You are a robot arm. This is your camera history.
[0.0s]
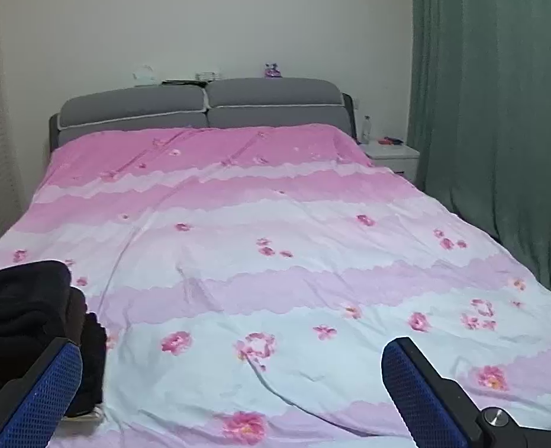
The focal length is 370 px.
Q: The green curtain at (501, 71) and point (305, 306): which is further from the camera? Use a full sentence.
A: Of the green curtain at (501, 71) and point (305, 306), the camera is farther from the green curtain at (501, 71).
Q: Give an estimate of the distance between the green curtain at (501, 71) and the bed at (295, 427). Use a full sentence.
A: The green curtain at (501, 71) and the bed at (295, 427) are 2.07 meters apart.
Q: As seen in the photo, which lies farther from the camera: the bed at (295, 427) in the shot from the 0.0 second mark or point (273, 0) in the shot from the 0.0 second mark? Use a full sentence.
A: From the camera's viewpoint, the farther of the bed at (295, 427) in the shot from the 0.0 second mark and point (273, 0) in the shot from the 0.0 second mark is point (273, 0) in the shot from the 0.0 second mark.
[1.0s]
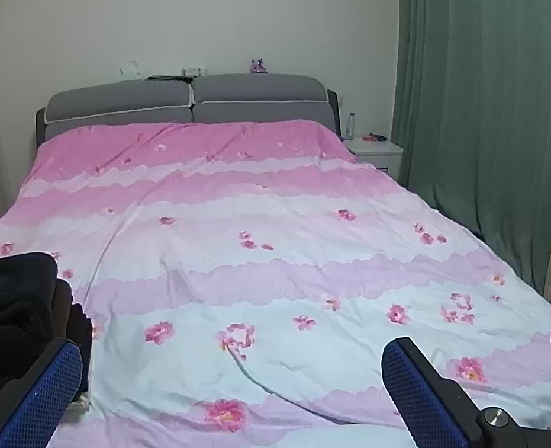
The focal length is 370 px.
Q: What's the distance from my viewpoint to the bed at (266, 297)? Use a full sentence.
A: Relative to the camera, the bed at (266, 297) sits at a depth of 0.85 meters.
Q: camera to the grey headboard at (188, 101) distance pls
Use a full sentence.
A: The estimated depth of the grey headboard at (188, 101) from the camera is 2.08 meters.
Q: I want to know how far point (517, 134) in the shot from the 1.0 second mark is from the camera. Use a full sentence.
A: Point (517, 134) in the shot from the 1.0 second mark has a depth from the camera of 1.63 meters.
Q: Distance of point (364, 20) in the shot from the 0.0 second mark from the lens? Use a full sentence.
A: Point (364, 20) in the shot from the 0.0 second mark sits 2.30 meters from the camera.
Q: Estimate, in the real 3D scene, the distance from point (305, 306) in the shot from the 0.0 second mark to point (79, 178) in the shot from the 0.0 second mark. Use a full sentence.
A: A straight line from point (305, 306) in the shot from the 0.0 second mark to point (79, 178) in the shot from the 0.0 second mark would be 1.16 meters long.
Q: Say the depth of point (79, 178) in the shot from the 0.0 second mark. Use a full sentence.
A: In camera coordinates, point (79, 178) in the shot from the 0.0 second mark has a depth of 1.41 meters.
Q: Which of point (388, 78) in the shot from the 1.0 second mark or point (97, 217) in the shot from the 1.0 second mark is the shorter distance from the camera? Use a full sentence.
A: Between point (388, 78) in the shot from the 1.0 second mark and point (97, 217) in the shot from the 1.0 second mark, the one closer to the camera is point (97, 217) in the shot from the 1.0 second mark.
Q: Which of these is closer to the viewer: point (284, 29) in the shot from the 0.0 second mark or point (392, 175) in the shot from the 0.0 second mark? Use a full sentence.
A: Between point (284, 29) in the shot from the 0.0 second mark and point (392, 175) in the shot from the 0.0 second mark, the one that comes first in depth is point (392, 175) in the shot from the 0.0 second mark.
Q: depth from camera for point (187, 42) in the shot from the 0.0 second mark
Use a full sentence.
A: From the lens, point (187, 42) in the shot from the 0.0 second mark is about 2.11 meters away.
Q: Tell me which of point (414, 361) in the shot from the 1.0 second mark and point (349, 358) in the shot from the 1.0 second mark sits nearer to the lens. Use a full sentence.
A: Between point (414, 361) in the shot from the 1.0 second mark and point (349, 358) in the shot from the 1.0 second mark, the one more in the foreground is point (414, 361) in the shot from the 1.0 second mark.
